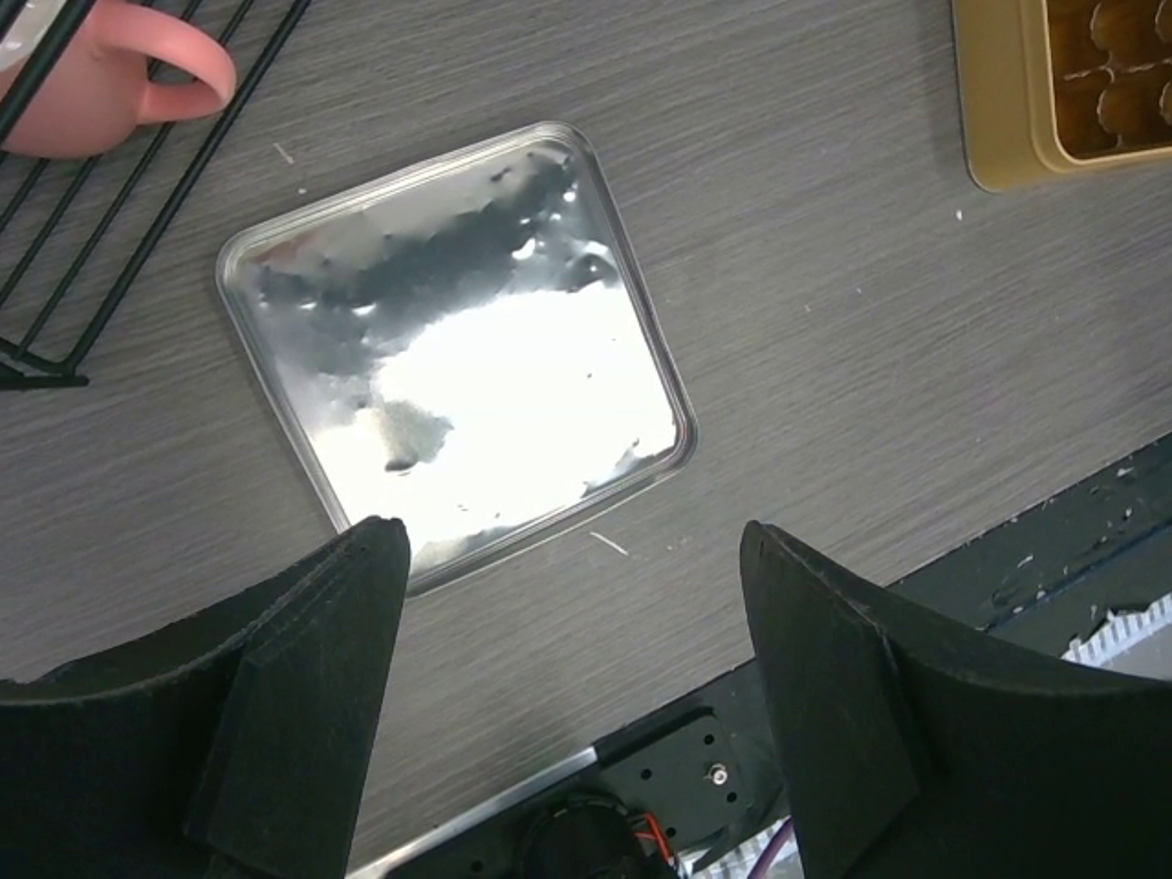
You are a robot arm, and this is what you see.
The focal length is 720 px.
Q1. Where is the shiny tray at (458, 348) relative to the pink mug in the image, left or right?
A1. right

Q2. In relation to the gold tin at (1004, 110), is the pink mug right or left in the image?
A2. left

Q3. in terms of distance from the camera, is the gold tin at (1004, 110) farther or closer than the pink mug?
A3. farther

